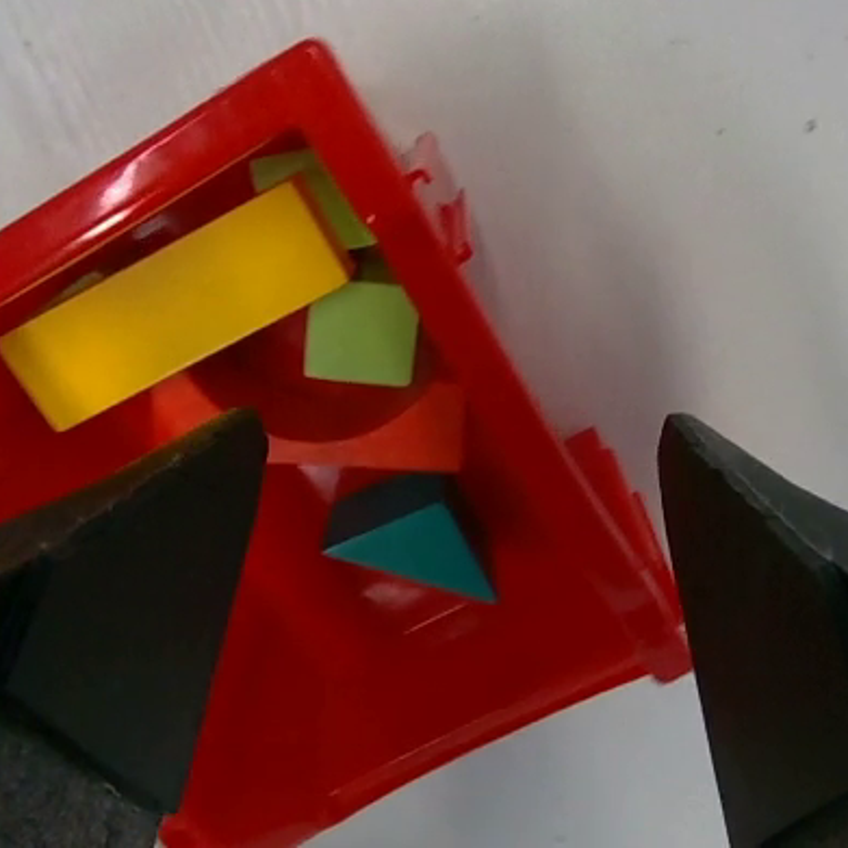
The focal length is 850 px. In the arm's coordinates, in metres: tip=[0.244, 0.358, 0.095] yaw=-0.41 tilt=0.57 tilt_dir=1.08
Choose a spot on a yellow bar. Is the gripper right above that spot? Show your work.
Yellow bar: pixel (265, 261)
Where the gripper would land: (456, 416)
Error right in the image ≈ -0.040 m
Error up in the image ≈ 0.022 m
Image right, in the arm's axes = (cos(yaw), sin(yaw)) = (cos(-0.41), sin(-0.41)) = (0.917, -0.399)
Image up, in the arm's axes = (-sin(yaw), cos(yaw)) = (0.399, 0.917)
Move = error right × image right + error up × image up = -0.040 × (0.917, -0.399) + 0.022 × (0.399, 0.917) = (-0.028, 0.036) m
Goal = tip + move = (0.244, 0.358) + (-0.028, 0.036) = (0.216, 0.394) m
Length of the move = √((-0.028)² + 0.036²) = 0.046 m
Lined up (within 0.02 m)? 0.046 ≥ 0.02, so no
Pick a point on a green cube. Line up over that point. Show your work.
Green cube: pixel (363, 328)
Where the gripper would land: (456, 416)
Error right in the image ≈ -0.022 m
Error up in the image ≈ 0.003 m
Image right, in the arm's axes = (cos(yaw), sin(yaw)) = (cos(-0.41), sin(-0.41)) = (0.917, -0.399)
Image up, in the arm's axes = (-sin(yaw), cos(yaw)) = (0.399, 0.917)
Move = error right × image right + error up × image up = -0.022 × (0.917, -0.399) + 0.003 × (0.399, 0.917) = (-0.019, 0.012) m
Goal = tip + move = (0.244, 0.358) + (-0.019, 0.012) = (0.225, 0.370) m
Length of the move = √((-0.019)² + 0.012²) = 0.022 m
Lined up before the move (within 0.02 m)? 0.022 ≥ 0.02, so no
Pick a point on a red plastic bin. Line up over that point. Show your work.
Red plastic bin: pixel (356, 679)
Where the gripper would land: (456, 416)
Error right in the image ≈ -0.030 m
Error up in the image ≈ -0.113 m
Image right, in the arm's axes = (cos(yaw), sin(yaw)) = (cos(-0.41), sin(-0.41)) = (0.917, -0.399)
Image up, in the arm's axes = (-sin(yaw), cos(yaw)) = (0.399, 0.917)
Move = error right × image right + error up × image up = -0.030 × (0.917, -0.399) + (-0.113) × (0.399, 0.917) = (-0.073, -0.092) m
Goal = tip + move = (0.244, 0.358) + (-0.073, -0.092) = (0.171, 0.266) m
Length of the move = √((-0.073)² + (-0.092)²) = 0.117 m
Lined up before the move (within 0.02 m)? 0.117 ≥ 0.02, so no
